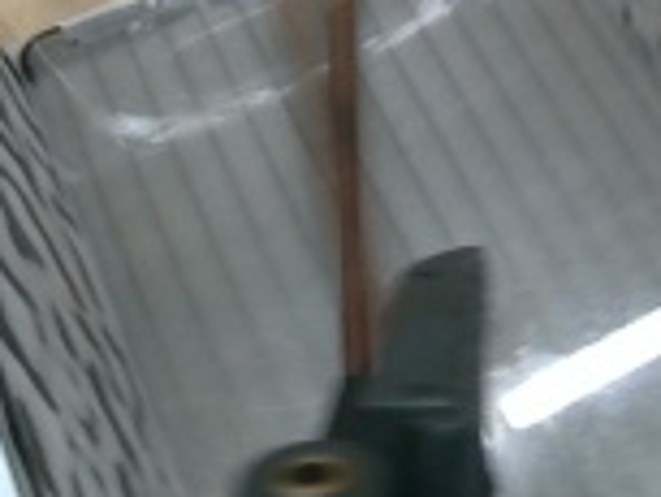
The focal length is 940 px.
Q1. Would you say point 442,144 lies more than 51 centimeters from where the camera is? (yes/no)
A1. no

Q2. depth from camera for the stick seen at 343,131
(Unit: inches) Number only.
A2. 9.6

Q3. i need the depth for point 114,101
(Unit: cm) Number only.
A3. 26.0

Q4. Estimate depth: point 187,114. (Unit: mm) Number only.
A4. 255

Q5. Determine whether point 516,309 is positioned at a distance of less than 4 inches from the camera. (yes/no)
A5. no

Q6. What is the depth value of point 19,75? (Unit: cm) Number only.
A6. 26.8

